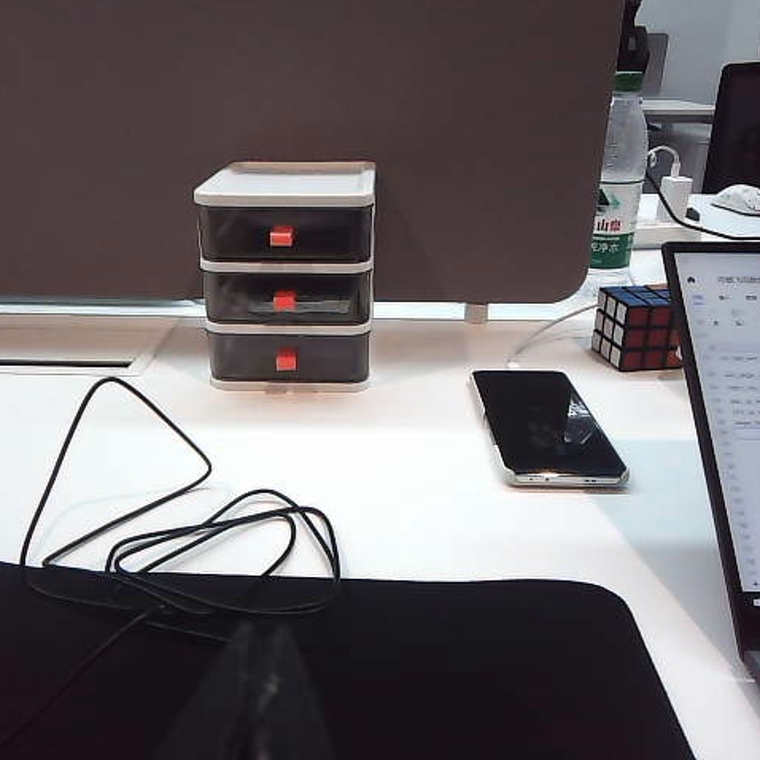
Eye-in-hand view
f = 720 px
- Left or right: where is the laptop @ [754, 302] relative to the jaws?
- Right.
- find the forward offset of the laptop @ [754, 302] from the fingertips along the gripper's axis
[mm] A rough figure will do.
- About 284 mm.
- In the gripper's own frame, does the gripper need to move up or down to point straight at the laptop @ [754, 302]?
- Down.
